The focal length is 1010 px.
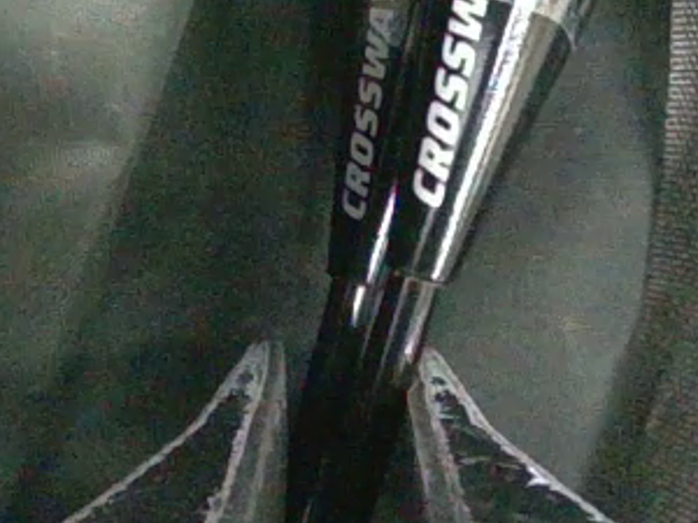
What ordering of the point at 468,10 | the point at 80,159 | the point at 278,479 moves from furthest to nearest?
the point at 80,159
the point at 468,10
the point at 278,479

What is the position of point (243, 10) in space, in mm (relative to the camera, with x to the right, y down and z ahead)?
(-15, -37, 147)

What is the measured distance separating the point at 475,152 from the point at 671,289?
4.7 cm

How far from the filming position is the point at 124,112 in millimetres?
144

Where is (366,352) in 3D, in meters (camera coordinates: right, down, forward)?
(0.002, 0.011, 0.129)

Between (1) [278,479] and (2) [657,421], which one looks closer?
(1) [278,479]

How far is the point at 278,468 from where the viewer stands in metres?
0.10

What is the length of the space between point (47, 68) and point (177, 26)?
19 millimetres

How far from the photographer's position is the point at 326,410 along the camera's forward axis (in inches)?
5.21

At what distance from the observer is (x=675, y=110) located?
5.93 inches

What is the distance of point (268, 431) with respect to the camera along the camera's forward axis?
0.11m

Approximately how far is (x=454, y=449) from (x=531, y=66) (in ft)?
0.16

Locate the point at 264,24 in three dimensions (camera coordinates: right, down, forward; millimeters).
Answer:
(-12, -35, 147)

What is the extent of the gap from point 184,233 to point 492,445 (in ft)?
0.21

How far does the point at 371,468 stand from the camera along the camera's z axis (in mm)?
131

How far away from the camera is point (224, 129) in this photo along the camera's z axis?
14.9cm

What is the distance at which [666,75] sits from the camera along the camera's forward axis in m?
0.15

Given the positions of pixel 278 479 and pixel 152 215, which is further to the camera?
pixel 152 215

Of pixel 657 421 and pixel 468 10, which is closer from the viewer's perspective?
pixel 468 10

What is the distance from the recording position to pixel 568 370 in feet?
0.50

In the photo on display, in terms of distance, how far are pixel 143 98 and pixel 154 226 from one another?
1.9 cm

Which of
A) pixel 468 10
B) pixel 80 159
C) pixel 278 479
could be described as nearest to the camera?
pixel 278 479
